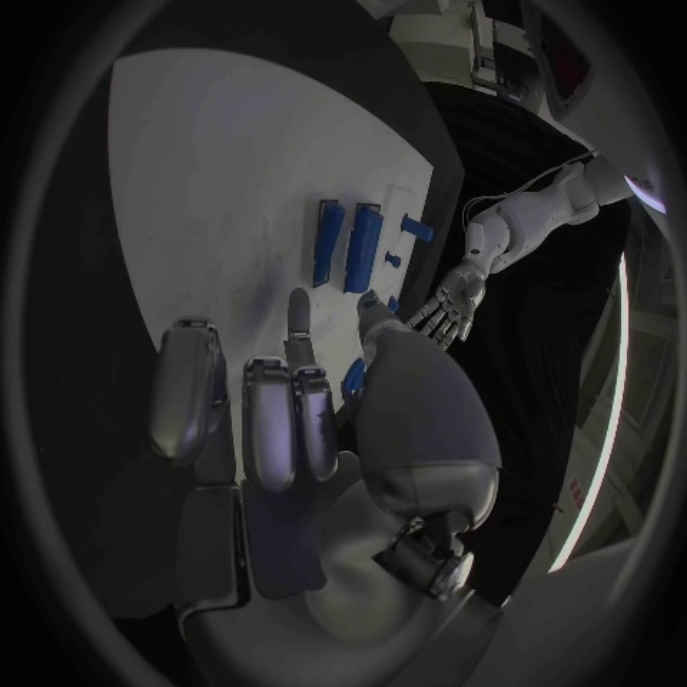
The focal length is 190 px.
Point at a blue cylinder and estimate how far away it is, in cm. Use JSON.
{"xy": [365, 232], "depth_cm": 14.8}
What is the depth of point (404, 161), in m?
0.19
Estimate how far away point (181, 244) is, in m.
0.07
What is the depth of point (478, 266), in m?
0.36
